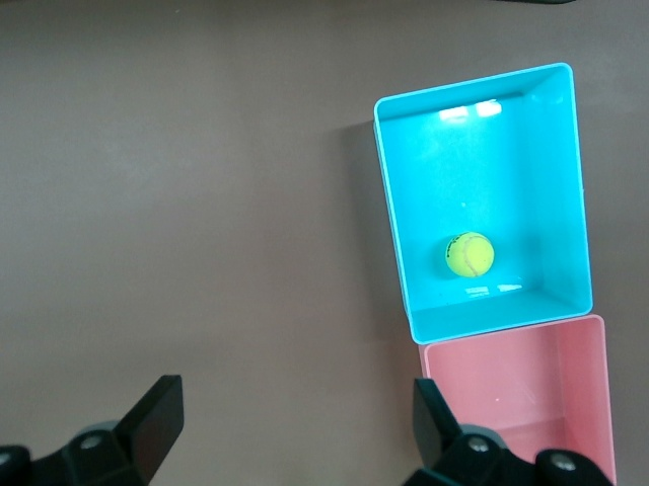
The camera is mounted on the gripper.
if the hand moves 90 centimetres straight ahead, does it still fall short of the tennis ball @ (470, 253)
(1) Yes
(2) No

2

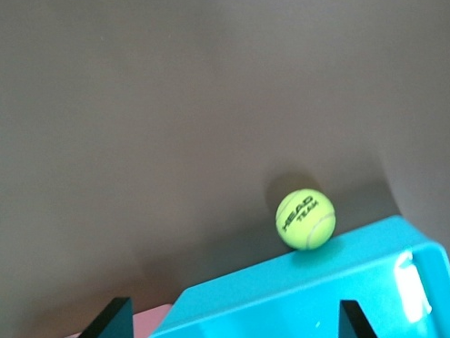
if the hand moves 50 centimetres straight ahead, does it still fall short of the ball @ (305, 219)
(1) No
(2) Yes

1

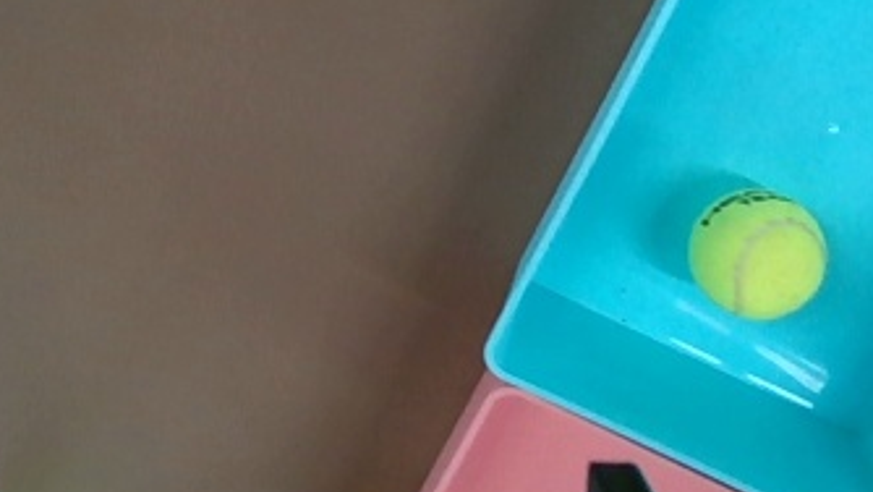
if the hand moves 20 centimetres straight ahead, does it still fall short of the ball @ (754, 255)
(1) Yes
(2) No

1

